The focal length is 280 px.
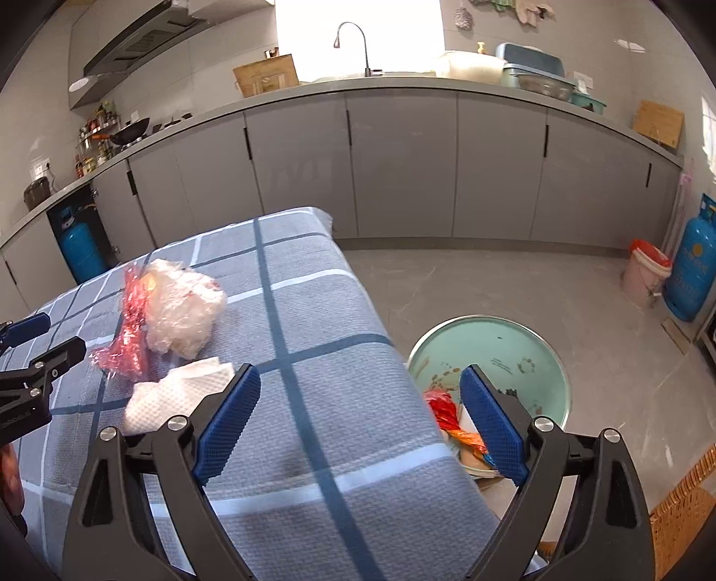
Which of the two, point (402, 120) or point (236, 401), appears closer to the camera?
point (236, 401)

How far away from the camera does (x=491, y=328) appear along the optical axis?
362 mm

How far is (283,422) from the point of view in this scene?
0.163 m

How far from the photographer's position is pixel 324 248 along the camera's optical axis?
1.138 feet

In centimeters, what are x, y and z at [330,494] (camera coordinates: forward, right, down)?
(12.3, -1.6, 11.1)

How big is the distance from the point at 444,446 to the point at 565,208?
1.365 meters

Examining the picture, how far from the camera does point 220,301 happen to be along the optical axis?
0.715ft

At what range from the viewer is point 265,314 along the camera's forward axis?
25.2cm

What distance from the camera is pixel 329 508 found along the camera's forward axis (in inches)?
4.57

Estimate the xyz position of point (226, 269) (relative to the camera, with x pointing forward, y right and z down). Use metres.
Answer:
(0.326, -0.170, -0.031)

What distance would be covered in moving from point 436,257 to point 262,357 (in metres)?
1.107

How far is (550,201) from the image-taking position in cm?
100.1

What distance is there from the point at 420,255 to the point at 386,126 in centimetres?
58.5

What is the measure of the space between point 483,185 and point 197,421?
1.213 m

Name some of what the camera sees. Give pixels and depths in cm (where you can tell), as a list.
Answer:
- blue gas cylinder [691,276]
- green basin [501,348]: 37.3 cm
- pink bucket [644,272]
- wrapper [130,339]: 18.4 cm
- wicker mat [679,514]

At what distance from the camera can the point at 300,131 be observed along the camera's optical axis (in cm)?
94.7

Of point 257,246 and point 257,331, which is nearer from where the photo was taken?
point 257,331

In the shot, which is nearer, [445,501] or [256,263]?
[445,501]
